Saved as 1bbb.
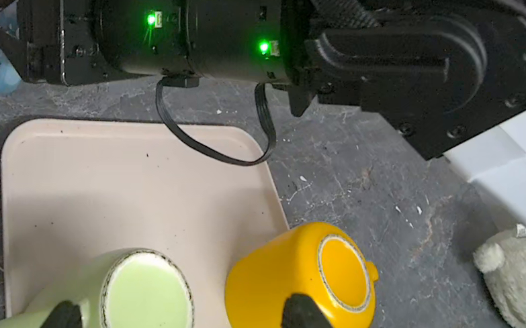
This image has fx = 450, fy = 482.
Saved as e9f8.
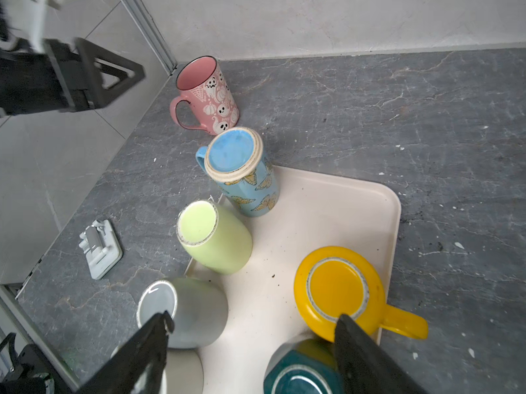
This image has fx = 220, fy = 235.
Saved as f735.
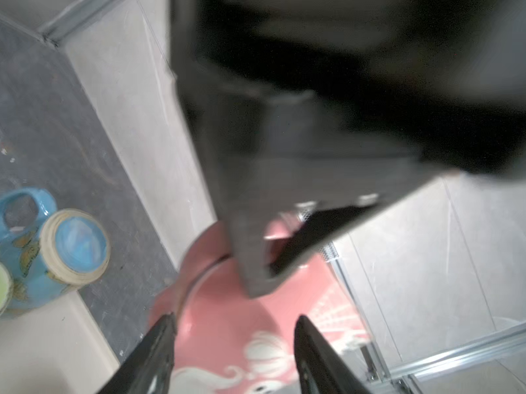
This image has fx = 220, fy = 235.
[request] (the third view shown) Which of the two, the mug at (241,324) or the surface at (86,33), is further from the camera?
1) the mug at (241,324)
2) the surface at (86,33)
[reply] 2
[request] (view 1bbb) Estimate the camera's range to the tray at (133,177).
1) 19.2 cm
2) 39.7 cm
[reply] 2
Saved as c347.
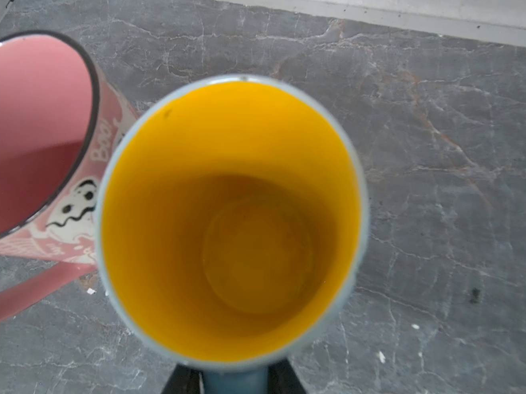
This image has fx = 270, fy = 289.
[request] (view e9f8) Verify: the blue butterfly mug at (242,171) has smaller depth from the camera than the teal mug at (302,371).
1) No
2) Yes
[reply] 1
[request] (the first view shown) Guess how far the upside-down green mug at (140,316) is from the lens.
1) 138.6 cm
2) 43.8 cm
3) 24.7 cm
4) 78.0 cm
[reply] 3
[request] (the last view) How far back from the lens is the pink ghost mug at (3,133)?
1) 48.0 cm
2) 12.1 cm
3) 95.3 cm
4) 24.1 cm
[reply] 2
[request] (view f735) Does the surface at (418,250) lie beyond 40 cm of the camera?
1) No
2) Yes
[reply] 2
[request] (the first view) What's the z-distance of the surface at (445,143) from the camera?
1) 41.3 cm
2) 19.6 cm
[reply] 2
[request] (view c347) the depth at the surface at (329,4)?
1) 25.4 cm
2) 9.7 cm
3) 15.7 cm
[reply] 1
